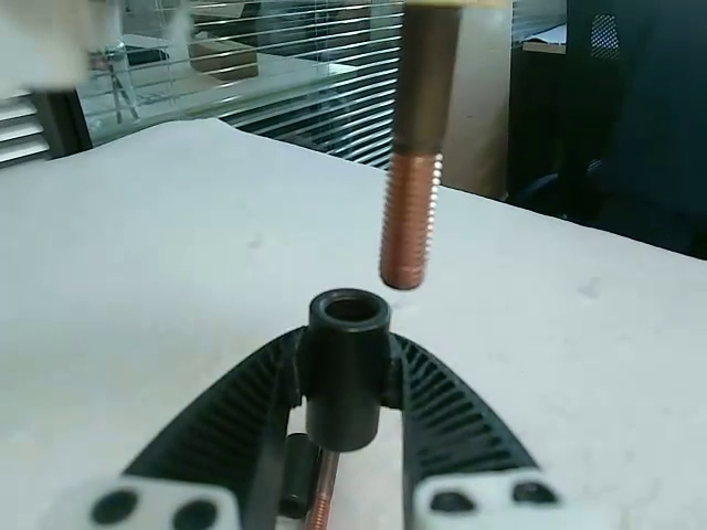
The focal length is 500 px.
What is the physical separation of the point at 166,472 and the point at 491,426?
0.059 m

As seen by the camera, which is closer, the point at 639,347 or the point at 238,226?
the point at 639,347

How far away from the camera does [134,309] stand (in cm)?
38.4

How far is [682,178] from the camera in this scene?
0.602 m

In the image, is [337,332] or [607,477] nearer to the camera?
[337,332]

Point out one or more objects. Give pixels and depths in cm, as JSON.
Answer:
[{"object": "sleeve", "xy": [347, 370], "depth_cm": 12.1}, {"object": "bolt", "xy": [417, 166], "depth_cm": 9.4}]

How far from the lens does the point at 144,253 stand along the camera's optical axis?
0.457 metres

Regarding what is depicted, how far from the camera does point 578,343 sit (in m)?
0.359

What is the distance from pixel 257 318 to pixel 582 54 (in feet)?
2.095

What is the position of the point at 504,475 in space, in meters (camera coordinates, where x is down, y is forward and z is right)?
(0.034, 0.082, 0.023)

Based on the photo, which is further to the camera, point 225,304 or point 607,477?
point 225,304

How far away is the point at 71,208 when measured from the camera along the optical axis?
0.539 metres

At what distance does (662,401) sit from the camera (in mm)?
313

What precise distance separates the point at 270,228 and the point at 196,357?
18.7cm

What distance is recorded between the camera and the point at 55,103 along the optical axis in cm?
67.0

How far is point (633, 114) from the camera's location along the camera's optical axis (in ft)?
2.034

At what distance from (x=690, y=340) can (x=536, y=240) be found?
0.542 ft

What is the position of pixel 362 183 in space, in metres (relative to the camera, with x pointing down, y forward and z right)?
(-0.097, 0.595, 0.000)
